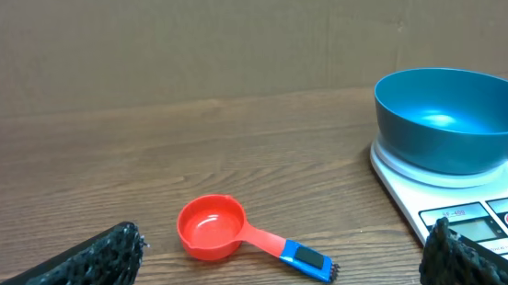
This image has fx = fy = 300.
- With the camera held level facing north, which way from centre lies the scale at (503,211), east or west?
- east
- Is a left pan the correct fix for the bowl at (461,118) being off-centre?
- no
